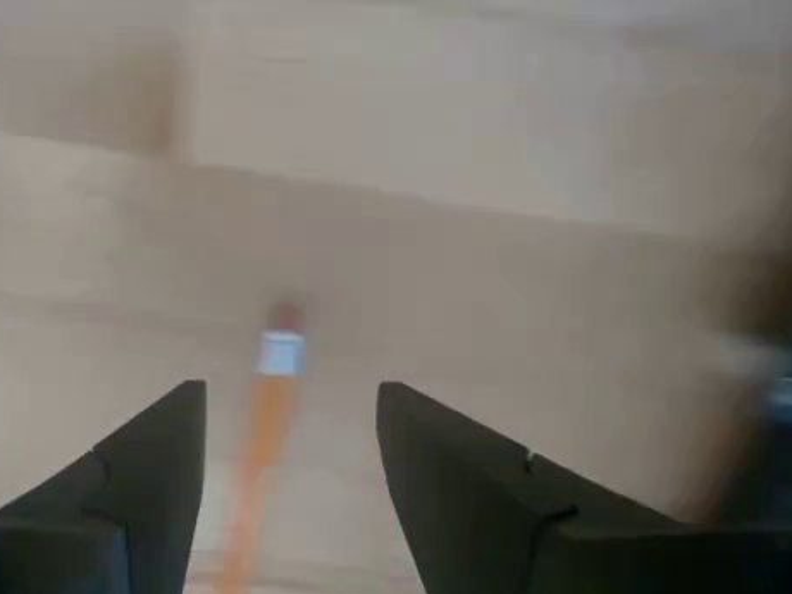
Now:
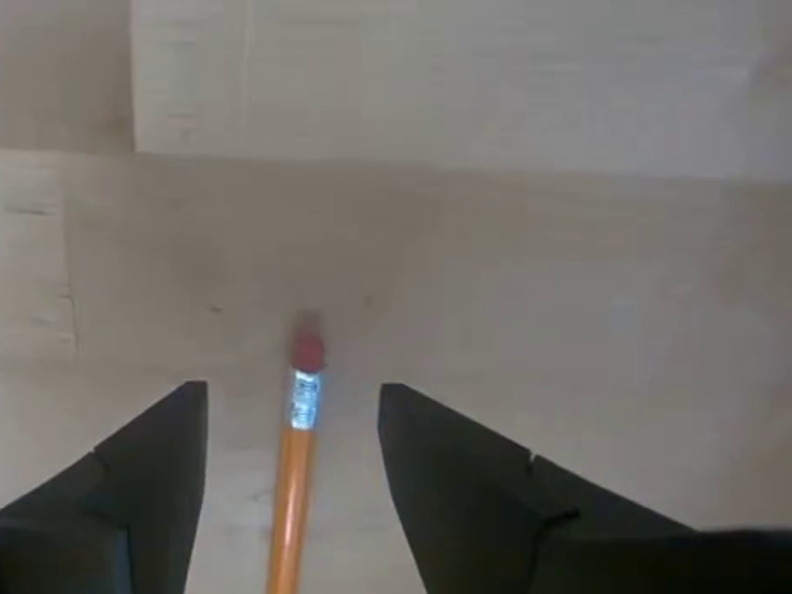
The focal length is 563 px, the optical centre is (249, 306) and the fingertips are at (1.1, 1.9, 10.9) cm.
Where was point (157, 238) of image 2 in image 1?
[179, 223]
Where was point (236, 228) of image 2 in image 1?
[240, 222]
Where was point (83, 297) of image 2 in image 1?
[115, 262]
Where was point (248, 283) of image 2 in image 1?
[245, 263]
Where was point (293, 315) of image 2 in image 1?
[277, 290]
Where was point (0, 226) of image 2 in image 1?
[62, 202]
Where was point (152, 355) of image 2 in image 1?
[162, 310]
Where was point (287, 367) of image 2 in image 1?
[270, 328]
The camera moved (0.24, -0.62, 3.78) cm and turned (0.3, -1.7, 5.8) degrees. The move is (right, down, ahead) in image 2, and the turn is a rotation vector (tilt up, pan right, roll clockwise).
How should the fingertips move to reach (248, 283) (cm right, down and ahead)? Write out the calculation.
Match in image 1: (245, 263)
Lens distortion: small
With the camera's turn undone = (245, 263) rotated by (-0.3, 1.7, -5.8) degrees = (258, 266)
Shift in y = 266 − 283 = -17 px
Pixels from centre = 266 − 306 = -40 px
Depth = (focal length × move down − pixels from centre × move ahead) ÷ shift = (563 × (-0.62) − (-40) × 3.78) ÷ (-17) = (-349.06 − (-151.2)) ÷ (-17) = -197.86 ÷ (-17) = 11.6 cm
Right of the camera = (x − centre x) × depth ÷ focal length = (248 − 249) × 11.6 ÷ 563 = 0.0 cm
Down from the camera = (y − centre y) × depth ÷ focal length = (283 − 306) × 11.6 ÷ 563 = -0.5 cm
From the fingertips = (right, down, depth) − fingertips = (0.0, -0.5, 11.6) − (1.1, 1.9, 10.9) = (-1.1, -2.4, 0.7) cm
Between the fingers? no
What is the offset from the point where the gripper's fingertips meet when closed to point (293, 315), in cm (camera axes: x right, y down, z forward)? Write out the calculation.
Match in image 1: (277, 290)
Lens distortion: small
With the camera's turn undone = (277, 290) rotated by (-0.3, 1.7, -5.8) degrees = (292, 289)
Shift in y = 289 − 315 = -26 px
Pixels from centre = 289 − 306 = -17 px
Depth = (focal length × move down − pixels from centre × move ahead) ÷ shift = (563 × (-0.62) − (-17) × 3.78) ÷ (-26) = (-349.06 − (-64.26)) ÷ (-26) = -284.8 ÷ (-26) = 11.0 cm
Right of the camera = (x − centre x) × depth ÷ focal length = (293 − 249) × 11.0 ÷ 563 = 0.9 cm
Down from the camera = (y − centre y) × depth ÷ focal length = (315 − 306) × 11.0 ÷ 563 = 0.2 cm
From the fingertips = (right, down, depth) − fingertips = (0.9, 0.2, 11.0) − (1.1, 1.9, 10.9) = (-0.2, -1.7, 0.1) cm
Between the fingers? maybe
